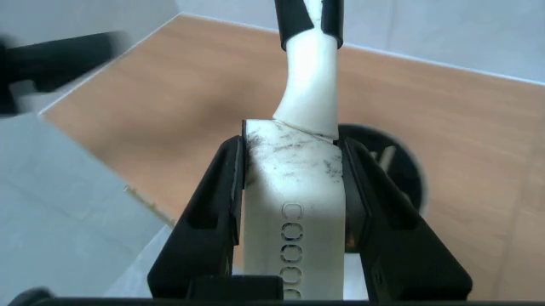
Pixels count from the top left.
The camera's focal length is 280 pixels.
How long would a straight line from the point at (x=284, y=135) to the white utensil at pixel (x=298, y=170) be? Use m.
0.018 m
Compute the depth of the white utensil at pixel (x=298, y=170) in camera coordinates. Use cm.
12.7 cm
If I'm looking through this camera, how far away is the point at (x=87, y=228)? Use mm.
1065 mm
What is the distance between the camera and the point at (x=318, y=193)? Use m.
0.124 m
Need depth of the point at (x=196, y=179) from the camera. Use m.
0.568 m
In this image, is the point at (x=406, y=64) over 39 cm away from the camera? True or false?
True
